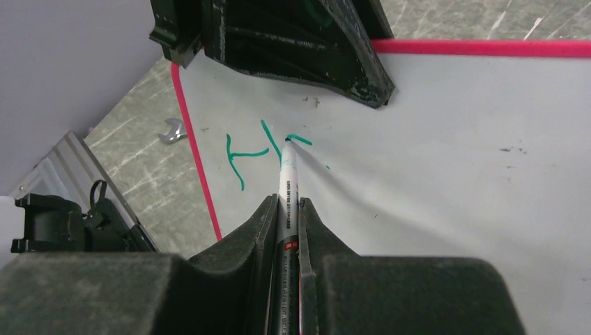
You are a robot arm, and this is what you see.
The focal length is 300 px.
What is the distance between the camera and the silver marker @ (285, 181)? A rough figure will do. Tell me briefly.
Answer: Around 151 mm.
What is the distance between the camera and pixel (252, 49)? A rough figure will do. Tell me briefly.
Answer: Around 140 mm.
What is the distance between the camera and pixel (469, 247)? A rough figure will do. Tell me briefly.
Answer: Around 173 mm.
What is the distance between the camera and pixel (456, 170)? A rough figure will do. Tell me briefly.
Answer: Around 157 mm.
What is the distance between the camera and pixel (173, 74)? A rough figure will do. Tell me briefly.
Answer: Around 199 mm.
What is the distance between the camera and pixel (151, 81)? A rough figure will do. Tell me briefly.
Answer: Around 556 mm.
What's the range from the camera to pixel (318, 203)? A rough figure will do. Tell me briefly.
Answer: Close to 201 mm.
Estimate depth: pixel (27, 98). A rough figure will do. Tell me briefly.
Answer: I'd estimate 498 mm.
